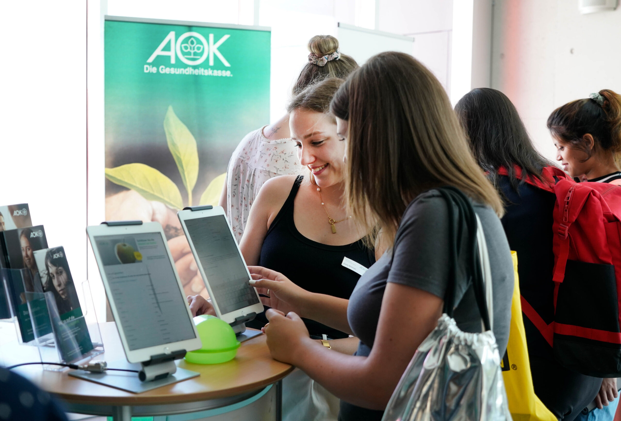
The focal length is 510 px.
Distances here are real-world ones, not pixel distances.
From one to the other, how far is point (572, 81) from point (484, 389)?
493cm

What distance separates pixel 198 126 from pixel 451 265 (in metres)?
2.70

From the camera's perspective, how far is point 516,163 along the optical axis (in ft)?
6.29

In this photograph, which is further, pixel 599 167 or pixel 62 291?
pixel 599 167

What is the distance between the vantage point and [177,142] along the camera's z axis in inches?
129

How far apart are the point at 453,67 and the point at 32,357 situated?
5.33 m

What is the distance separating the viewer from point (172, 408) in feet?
3.73

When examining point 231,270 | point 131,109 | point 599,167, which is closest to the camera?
point 231,270

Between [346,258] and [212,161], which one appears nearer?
[346,258]

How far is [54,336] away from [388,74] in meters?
0.98

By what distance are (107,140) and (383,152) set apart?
2502 mm

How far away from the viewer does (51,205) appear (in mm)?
3336

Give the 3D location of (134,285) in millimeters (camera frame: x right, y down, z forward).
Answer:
(-415, 175, 1210)

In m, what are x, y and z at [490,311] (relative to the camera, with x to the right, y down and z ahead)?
(0.32, 0.18, 0.93)

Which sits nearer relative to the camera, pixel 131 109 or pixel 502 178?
pixel 502 178

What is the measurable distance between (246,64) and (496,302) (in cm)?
279

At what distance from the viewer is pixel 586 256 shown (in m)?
1.79

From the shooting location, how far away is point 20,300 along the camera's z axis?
1201mm

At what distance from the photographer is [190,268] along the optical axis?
328 cm

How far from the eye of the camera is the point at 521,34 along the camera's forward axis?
17.9 ft

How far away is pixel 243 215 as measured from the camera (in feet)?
8.05

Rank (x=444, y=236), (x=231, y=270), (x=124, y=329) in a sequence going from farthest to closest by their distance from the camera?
(x=231, y=270) → (x=124, y=329) → (x=444, y=236)

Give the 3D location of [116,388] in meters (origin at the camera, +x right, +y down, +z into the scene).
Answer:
(-0.43, 0.39, 1.14)
